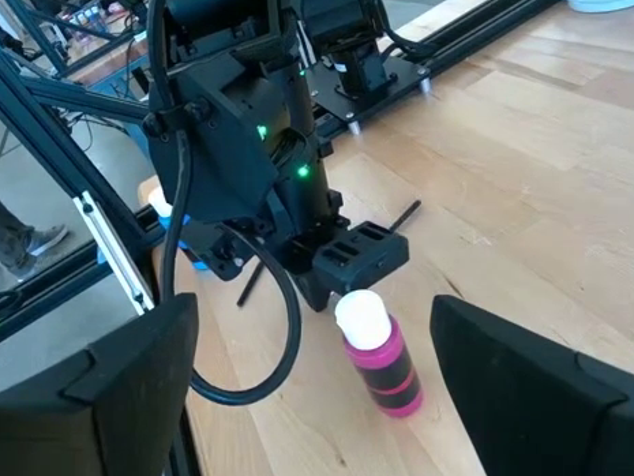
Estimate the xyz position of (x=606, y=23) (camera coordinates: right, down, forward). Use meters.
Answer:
(0.329, -0.245, 0.535)

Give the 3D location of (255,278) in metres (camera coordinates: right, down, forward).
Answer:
(-0.062, 0.041, 0.438)

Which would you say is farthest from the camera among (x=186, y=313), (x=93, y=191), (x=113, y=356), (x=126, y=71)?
(x=126, y=71)

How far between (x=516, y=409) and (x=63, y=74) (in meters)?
1.826

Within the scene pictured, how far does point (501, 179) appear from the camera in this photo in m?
0.419

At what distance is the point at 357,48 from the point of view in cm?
53.2

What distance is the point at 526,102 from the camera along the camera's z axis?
0.485 m

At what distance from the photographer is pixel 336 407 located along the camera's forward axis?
0.316 meters

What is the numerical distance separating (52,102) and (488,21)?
54.8 centimetres

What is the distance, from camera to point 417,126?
524 mm

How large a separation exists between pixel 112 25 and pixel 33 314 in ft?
4.972

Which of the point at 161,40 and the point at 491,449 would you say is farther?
the point at 161,40

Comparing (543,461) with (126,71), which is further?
(126,71)

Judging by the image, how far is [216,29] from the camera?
9.01 inches

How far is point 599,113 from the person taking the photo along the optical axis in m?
0.436

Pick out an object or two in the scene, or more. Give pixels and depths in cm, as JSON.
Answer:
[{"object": "bottle", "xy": [378, 353], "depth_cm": 25.1}]

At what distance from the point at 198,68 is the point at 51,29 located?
5.966 ft

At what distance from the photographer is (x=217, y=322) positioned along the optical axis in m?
0.416
